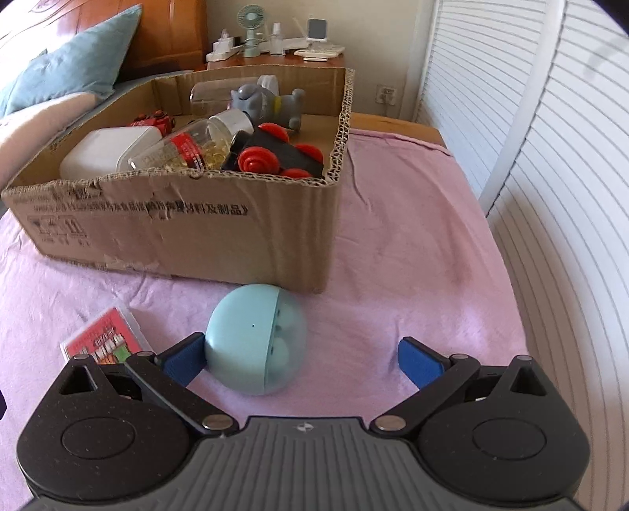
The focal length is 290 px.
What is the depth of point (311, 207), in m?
0.12
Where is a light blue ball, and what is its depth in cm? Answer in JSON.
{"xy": [256, 339], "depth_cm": 13.1}
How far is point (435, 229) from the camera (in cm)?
20.8
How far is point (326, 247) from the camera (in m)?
0.13
